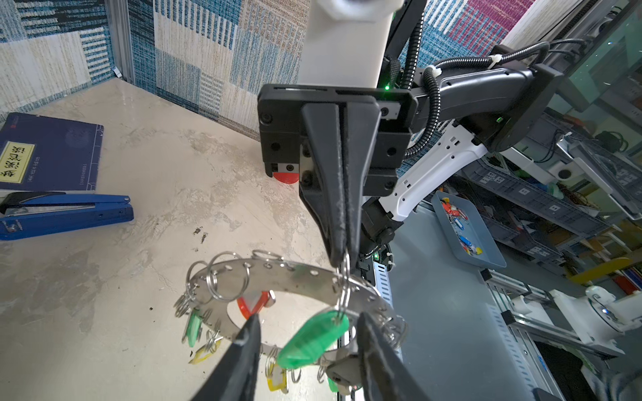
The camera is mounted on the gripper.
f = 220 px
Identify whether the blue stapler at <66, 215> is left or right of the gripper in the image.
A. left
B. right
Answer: A
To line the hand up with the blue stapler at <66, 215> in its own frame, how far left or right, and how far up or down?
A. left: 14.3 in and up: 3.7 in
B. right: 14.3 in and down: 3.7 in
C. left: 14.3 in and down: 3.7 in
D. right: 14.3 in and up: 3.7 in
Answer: C
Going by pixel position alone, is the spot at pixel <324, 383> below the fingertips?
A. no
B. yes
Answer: B
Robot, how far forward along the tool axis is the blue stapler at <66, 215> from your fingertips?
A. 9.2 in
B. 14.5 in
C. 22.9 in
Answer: A
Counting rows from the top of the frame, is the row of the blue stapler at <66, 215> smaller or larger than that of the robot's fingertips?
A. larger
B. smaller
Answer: B
